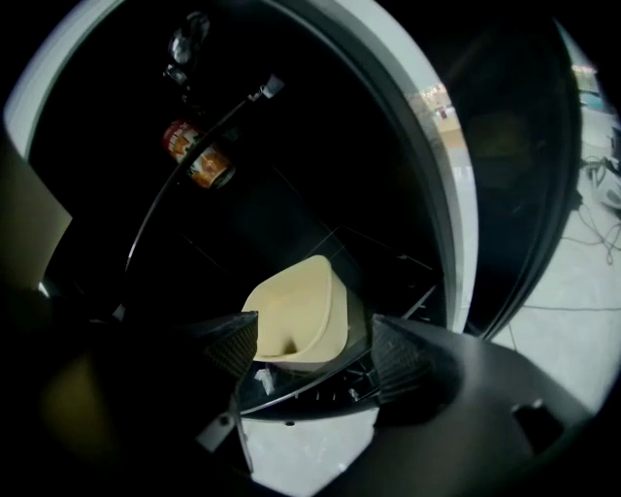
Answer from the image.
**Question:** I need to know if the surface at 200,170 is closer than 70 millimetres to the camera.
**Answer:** no

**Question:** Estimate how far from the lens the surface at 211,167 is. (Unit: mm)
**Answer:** 152

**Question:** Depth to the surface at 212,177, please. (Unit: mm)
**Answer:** 159

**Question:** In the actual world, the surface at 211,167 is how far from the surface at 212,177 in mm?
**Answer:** 13

